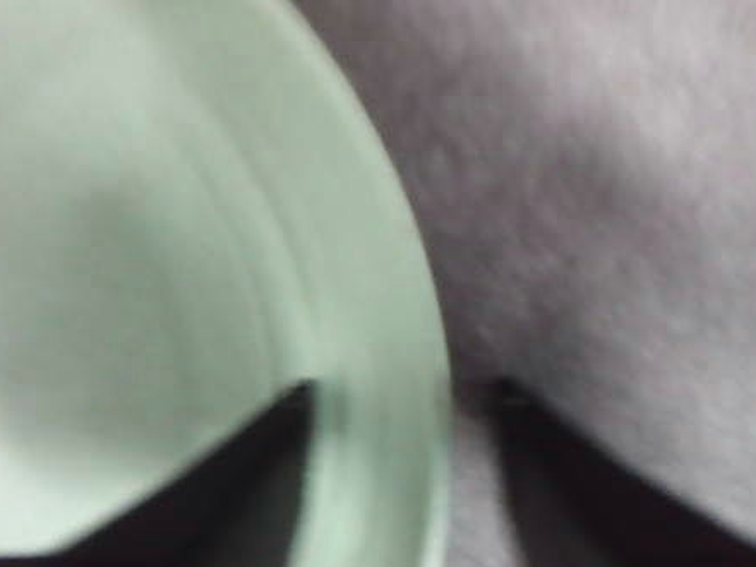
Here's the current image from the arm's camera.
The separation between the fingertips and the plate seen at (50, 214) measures 7 cm.
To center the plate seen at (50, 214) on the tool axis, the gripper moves 6 cm left and 3 cm up.
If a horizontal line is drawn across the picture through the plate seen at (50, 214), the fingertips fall below it.
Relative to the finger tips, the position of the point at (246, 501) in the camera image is lower.
